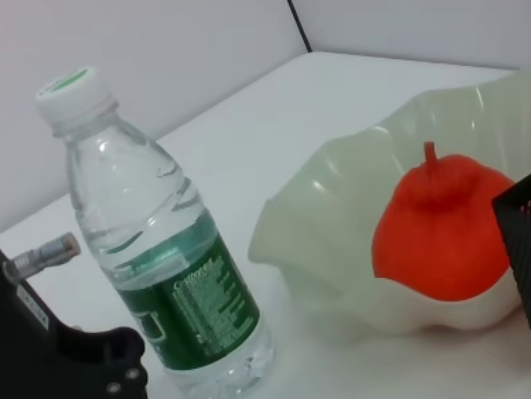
<question>How about the upright bottle, does it exceed 1.4 inches across? Yes or no?</question>
<answer>yes</answer>
<question>How far does the upright bottle extend at its longest (inches)?</question>
<answer>~7.0 inches</answer>
<question>Give me the range from the camera to the upright bottle. Report lengths in inches.</question>
<answer>~15.5 inches</answer>
